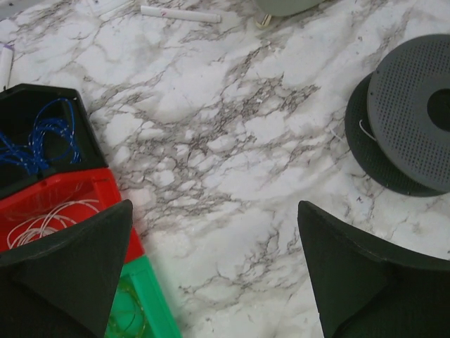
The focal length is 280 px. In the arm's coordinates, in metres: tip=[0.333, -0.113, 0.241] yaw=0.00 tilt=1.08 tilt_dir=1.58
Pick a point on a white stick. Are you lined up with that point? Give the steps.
White stick: pixel (167, 13)
Going straight down, the gripper lands at: (222, 221)
Error right in the image ≈ -0.086 m
Error up in the image ≈ 0.311 m
Image right, in the arm's axes = (cos(yaw), sin(yaw)) = (cos(0.00), sin(0.00)) = (1.000, 0.000)
Image up, in the arm's axes = (-sin(yaw), cos(yaw)) = (0.000, 1.000)
Move = error right × image right + error up × image up = -0.086 × (1.000, 0.000) + 0.311 × (0.000, 1.000) = (-0.086, 0.311) m
New position = tip + move = (0.333, -0.113) + (-0.086, 0.311) = (0.247, 0.198) m
Distance to move = √((-0.086)² + 0.311²) = 0.323 m
Lined up (within 0.02 m)? 0.323 ≥ 0.02, so no
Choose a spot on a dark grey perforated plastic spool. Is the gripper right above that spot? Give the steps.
Dark grey perforated plastic spool: pixel (415, 70)
Going straight down, the gripper lands at: (222, 221)
Error right in the image ≈ 0.236 m
Error up in the image ≈ 0.179 m
Image right, in the arm's axes = (cos(yaw), sin(yaw)) = (cos(0.00), sin(0.00)) = (1.000, 0.000)
Image up, in the arm's axes = (-sin(yaw), cos(yaw)) = (0.000, 1.000)
Move = error right × image right + error up × image up = 0.236 × (1.000, 0.000) + 0.179 × (0.000, 1.000) = (0.236, 0.179) m
New position = tip + move = (0.333, -0.113) + (0.236, 0.179) = (0.569, 0.066) m
Distance to move = √(0.236² + 0.179²) = 0.296 m
Lined up (within 0.02 m)? 0.296 ≥ 0.02, so no
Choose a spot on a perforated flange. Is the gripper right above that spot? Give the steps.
Perforated flange: pixel (373, 160)
Going straight down, the gripper lands at: (222, 221)
Error right in the image ≈ 0.209 m
Error up in the image ≈ 0.084 m
Image right, in the arm's axes = (cos(yaw), sin(yaw)) = (cos(0.00), sin(0.00)) = (1.000, 0.000)
Image up, in the arm's axes = (-sin(yaw), cos(yaw)) = (0.000, 1.000)
Move = error right × image right + error up × image up = 0.209 × (1.000, 0.000) + 0.084 × (0.000, 1.000) = (0.209, 0.084) m
New position = tip + move = (0.333, -0.113) + (0.209, 0.084) = (0.542, -0.029) m
Distance to move = √(0.209² + 0.084²) = 0.225 m
Lined up (within 0.02 m)? 0.225 ≥ 0.02, so no
